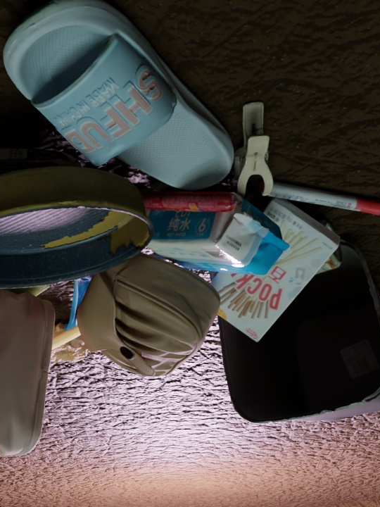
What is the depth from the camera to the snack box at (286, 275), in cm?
71.2
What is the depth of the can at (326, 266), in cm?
75.2
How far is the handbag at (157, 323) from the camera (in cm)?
74.5
